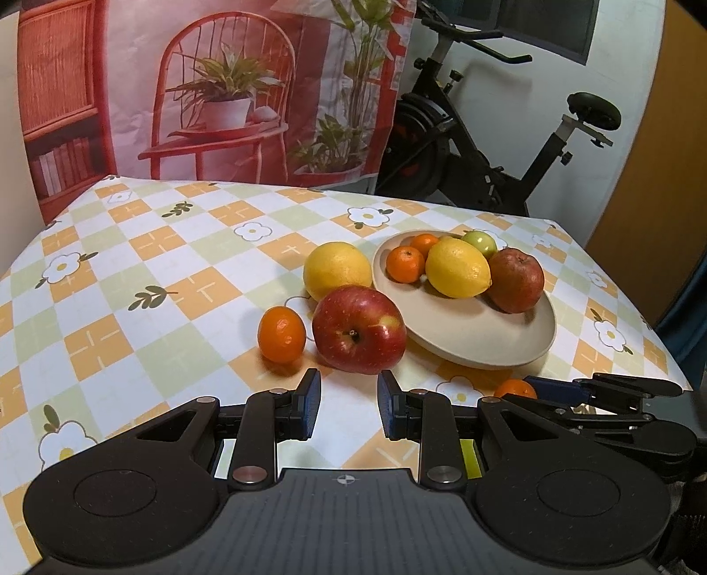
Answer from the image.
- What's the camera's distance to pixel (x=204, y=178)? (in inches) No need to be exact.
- It's 32 in away.
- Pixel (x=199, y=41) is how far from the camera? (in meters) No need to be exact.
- The camera is 0.54 m from pixel (x=199, y=41).
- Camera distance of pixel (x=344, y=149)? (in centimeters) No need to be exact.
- Roughly 113 cm from the viewpoint.
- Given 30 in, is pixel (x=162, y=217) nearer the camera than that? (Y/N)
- Y
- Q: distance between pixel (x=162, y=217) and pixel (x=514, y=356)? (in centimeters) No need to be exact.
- Around 43 cm.
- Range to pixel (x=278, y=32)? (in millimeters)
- Somewhere near 661 mm.
